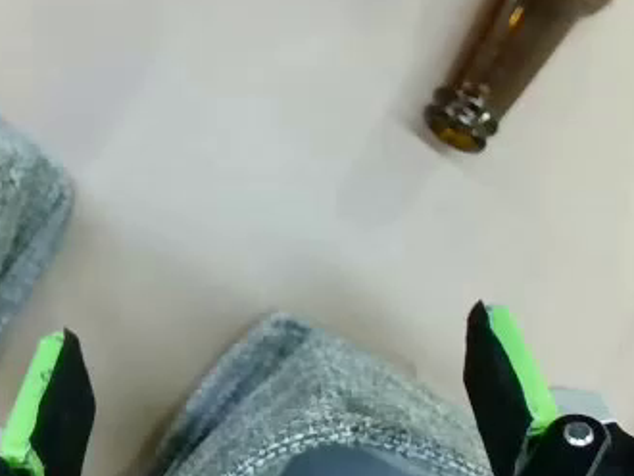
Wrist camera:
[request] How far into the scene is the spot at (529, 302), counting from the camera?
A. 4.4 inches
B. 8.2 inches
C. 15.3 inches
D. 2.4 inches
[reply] B.
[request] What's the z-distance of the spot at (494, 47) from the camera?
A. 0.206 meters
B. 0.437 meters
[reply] A.
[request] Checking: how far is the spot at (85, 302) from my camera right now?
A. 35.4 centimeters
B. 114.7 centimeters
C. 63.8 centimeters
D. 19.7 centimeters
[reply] D.
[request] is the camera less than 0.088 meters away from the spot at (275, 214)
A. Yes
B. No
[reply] B.
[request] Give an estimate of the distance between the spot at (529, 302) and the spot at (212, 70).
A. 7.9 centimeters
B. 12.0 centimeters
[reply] B.
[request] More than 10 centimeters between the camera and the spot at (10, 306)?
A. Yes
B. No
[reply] A.
